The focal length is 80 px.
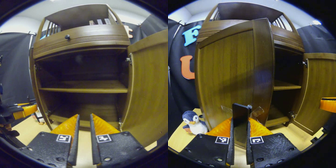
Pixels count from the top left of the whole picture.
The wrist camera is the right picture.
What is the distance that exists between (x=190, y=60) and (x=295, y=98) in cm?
96.9

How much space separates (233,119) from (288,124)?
0.53m

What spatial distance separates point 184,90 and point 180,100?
0.21 m

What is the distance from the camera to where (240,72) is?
14.8cm

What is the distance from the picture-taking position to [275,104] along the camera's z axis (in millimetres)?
644

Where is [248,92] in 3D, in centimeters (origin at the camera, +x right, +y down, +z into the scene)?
(-0.7, 2.1, 14.9)

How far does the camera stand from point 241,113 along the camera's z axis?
109mm

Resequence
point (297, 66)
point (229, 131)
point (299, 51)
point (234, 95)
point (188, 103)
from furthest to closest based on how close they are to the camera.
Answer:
point (188, 103) → point (297, 66) → point (299, 51) → point (234, 95) → point (229, 131)

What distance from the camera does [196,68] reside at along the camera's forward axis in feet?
0.67

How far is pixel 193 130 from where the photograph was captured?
0.25 meters

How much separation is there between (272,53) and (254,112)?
5.27 inches

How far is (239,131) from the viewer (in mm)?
109

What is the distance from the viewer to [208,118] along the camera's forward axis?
24.6cm

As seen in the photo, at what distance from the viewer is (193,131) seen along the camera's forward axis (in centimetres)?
24.9

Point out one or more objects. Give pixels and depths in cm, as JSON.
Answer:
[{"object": "toy penguin", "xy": [194, 122], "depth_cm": 25.7}]

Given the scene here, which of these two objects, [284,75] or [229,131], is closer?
[229,131]

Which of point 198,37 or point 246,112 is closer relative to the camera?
point 246,112

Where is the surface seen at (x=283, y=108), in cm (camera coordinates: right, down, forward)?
(25.9, 22.3, 53.6)
